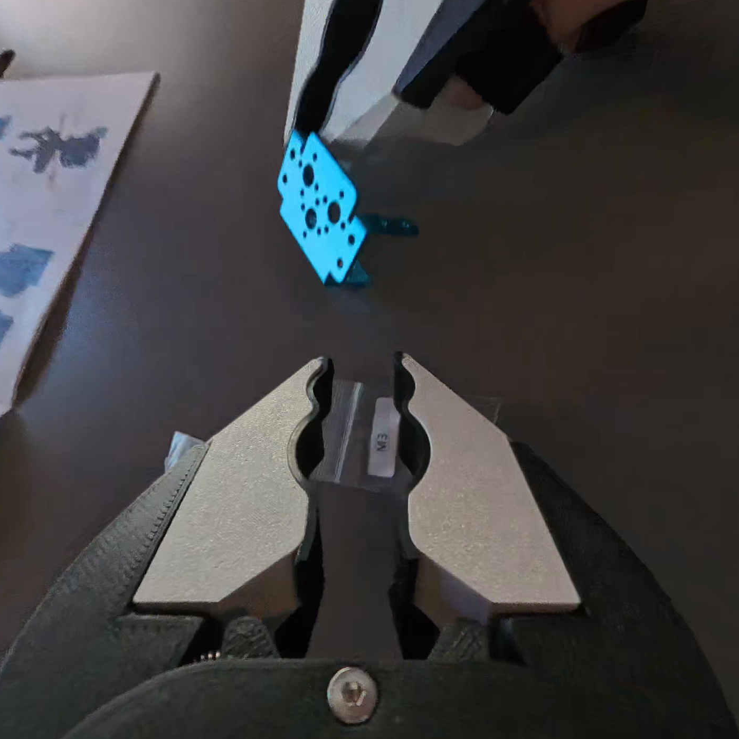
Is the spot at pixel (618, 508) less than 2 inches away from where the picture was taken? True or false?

false

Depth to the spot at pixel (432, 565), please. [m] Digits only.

0.067

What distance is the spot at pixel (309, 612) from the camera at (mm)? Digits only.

143

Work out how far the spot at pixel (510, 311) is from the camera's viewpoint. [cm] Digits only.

16.1

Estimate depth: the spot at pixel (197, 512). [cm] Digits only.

7.7

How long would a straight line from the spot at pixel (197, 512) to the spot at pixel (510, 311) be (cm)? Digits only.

12.9

